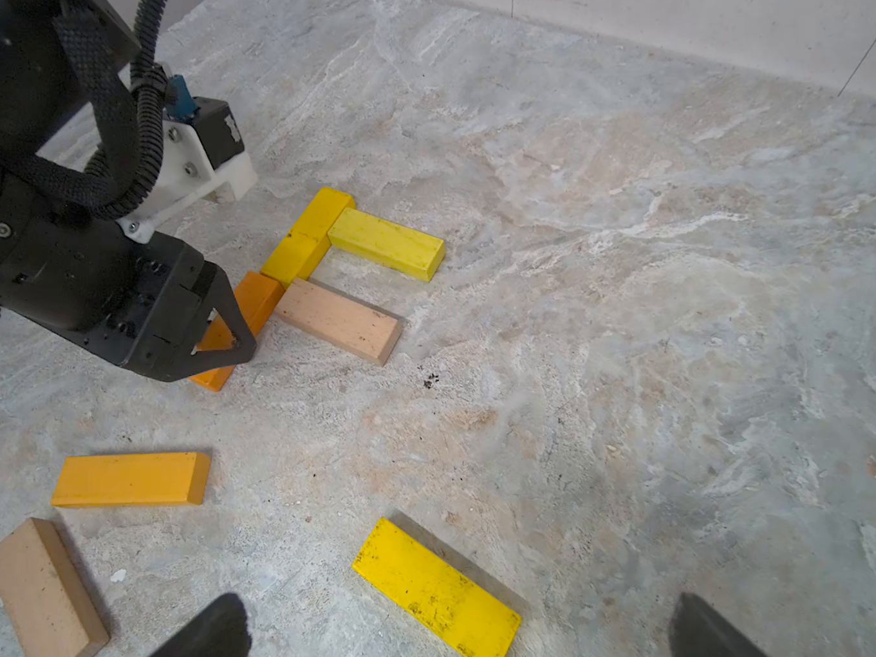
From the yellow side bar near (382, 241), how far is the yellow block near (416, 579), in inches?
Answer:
My estimate is 8.8 in.
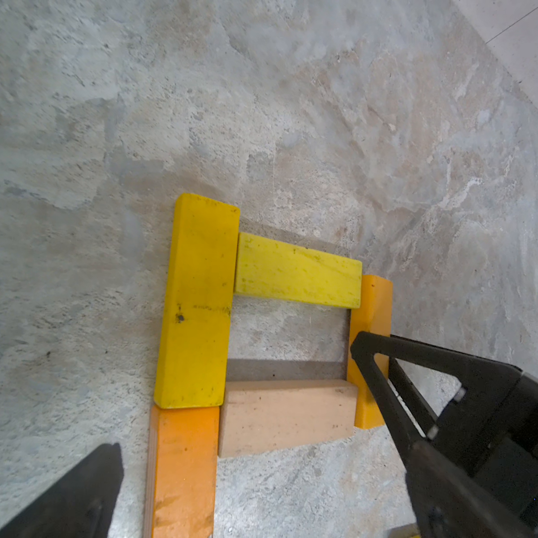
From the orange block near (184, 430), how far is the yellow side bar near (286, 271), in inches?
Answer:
My estimate is 3.3 in.
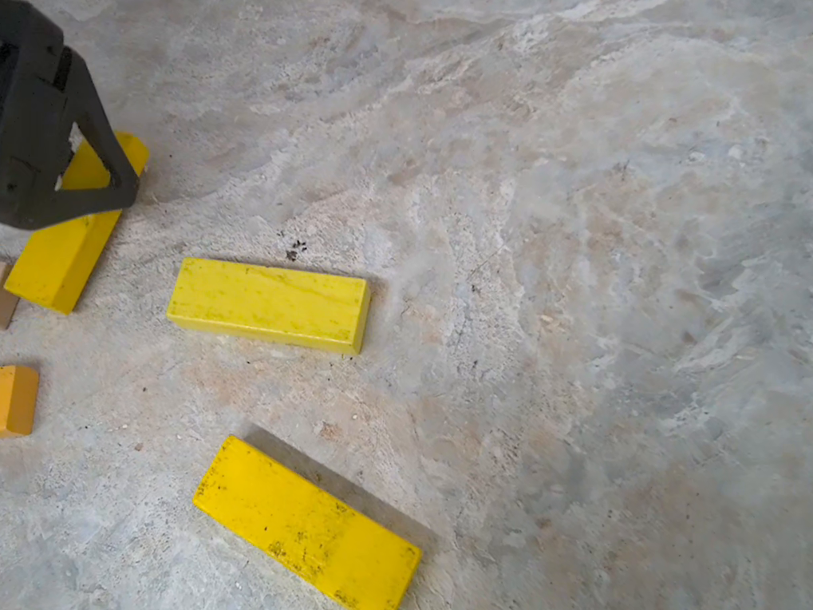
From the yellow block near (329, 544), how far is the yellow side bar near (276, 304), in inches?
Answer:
My estimate is 3.9 in.
